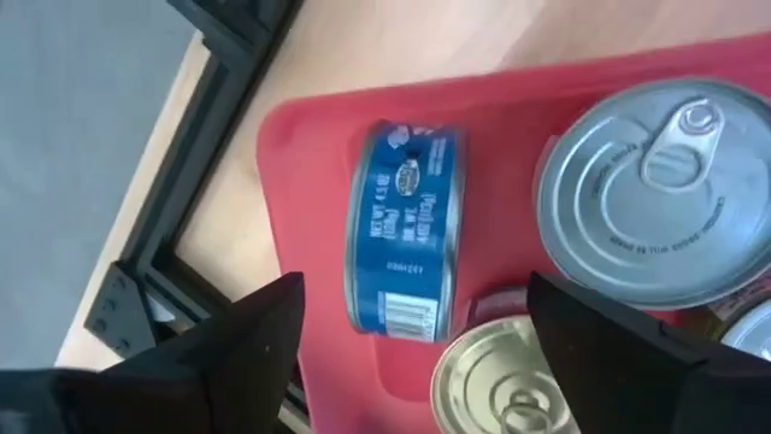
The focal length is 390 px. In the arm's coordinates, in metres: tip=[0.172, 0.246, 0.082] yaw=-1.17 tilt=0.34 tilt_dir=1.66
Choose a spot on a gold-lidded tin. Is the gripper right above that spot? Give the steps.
Gold-lidded tin: at (512, 374)
Spot straight below the gripper: (436, 269)
Offset right in the image ≈ 0.026 m
Offset up in the image ≈ -0.061 m
Image right, in the arm's axes = (cos(yaw), sin(yaw)) = (cos(-1.17), sin(-1.17)) = (0.390, -0.921)
Image up, in the arm's axes = (-sin(yaw), cos(yaw)) = (0.921, 0.390)
Move = offset right × image right + offset up × image up = 0.026 × (0.390, -0.921) + (-0.061) × (0.921, 0.390) = (-0.046, -0.048) m
New position = tip + move = (0.172, 0.246) + (-0.046, -0.048) = (0.126, 0.198) m
Length of the move = √((-0.046)² + (-0.048)²) = 0.066 m
Lined up (within 0.02 m)? 0.066 ≥ 0.02, so no
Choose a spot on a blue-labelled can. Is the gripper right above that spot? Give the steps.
Blue-labelled can: at (404, 229)
Spot straight below the gripper: (436, 269)
Offset right in the image ≈ -0.011 m
Offset up in the image ≈ 0.012 m
Image right, in the arm's axes = (cos(yaw), sin(yaw)) = (cos(-1.17), sin(-1.17)) = (0.390, -0.921)
Image up, in the arm's axes = (-sin(yaw), cos(yaw)) = (0.921, 0.390)
Move = offset right × image right + offset up × image up = -0.011 × (0.390, -0.921) + 0.012 × (0.921, 0.390) = (0.007, 0.015) m
New position = tip + move = (0.172, 0.246) + (0.007, 0.015) = (0.179, 0.261) m
Length of the move = √(0.007² + 0.015²) = 0.017 m
Lined up (within 0.02 m)? 0.017 < 0.02, so yes
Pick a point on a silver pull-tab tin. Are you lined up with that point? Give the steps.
Silver pull-tab tin: at (652, 192)
Spot straight below the gripper: (436, 269)
Offset right in the image ≈ 0.071 m
Offset up in the image ≈ 0.020 m
Image right, in the arm's axes = (cos(yaw), sin(yaw)) = (cos(-1.17), sin(-1.17)) = (0.390, -0.921)
Image up, in the arm's axes = (-sin(yaw), cos(yaw)) = (0.921, 0.390)
Move = offset right × image right + offset up × image up = 0.071 × (0.390, -0.921) + 0.020 × (0.921, 0.390) = (0.046, -0.058) m
New position = tip + move = (0.172, 0.246) + (0.046, -0.058) = (0.218, 0.188) m
Length of the move = √(0.046² + (-0.058)²) = 0.074 m
Lined up (within 0.02 m)? 0.074 ≥ 0.02, so no
